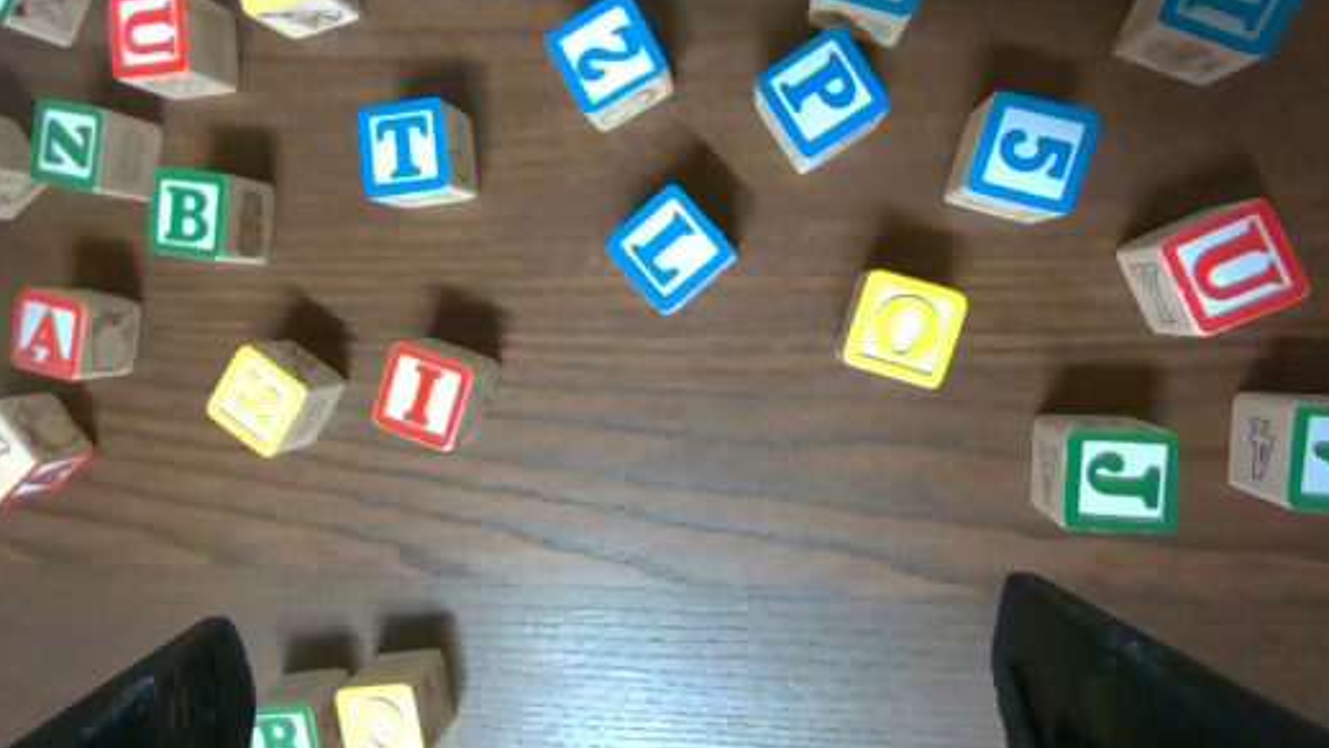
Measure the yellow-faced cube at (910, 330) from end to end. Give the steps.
True size ~ 3.3 cm
Edges: (847, 311), (955, 344)
Size in the image = sqrt((955 - 847)**2 + (344 - 311)**2) = 113 px
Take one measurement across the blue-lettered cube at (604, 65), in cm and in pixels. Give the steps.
True size ~ 3.1 cm
Edges: (567, 87), (654, 37)
Size in the image = sqrt((654 - 567)**2 + (87 - 37)**2) = 100 px
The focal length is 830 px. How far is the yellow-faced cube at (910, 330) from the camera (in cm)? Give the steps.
Depth = focal length * true size / size in the image = 830 * 3.3 / 113 = 24.2 cm
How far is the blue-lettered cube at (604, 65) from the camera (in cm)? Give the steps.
Depth = focal length * true size / size in the image = 830 * 3.1 / 100 = 25.7 cm
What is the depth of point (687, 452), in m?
0.29
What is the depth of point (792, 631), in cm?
29.2
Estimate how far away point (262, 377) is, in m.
0.29
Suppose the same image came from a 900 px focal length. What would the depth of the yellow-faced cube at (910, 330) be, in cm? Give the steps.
Depth = focal length * true size / size in the image = 900 * 3.3 / 113 = 26.3 cm
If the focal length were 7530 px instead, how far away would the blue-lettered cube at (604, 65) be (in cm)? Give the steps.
Depth = focal length * true size / size in the image = 7530 * 3.1 / 100 = 233.4 cm
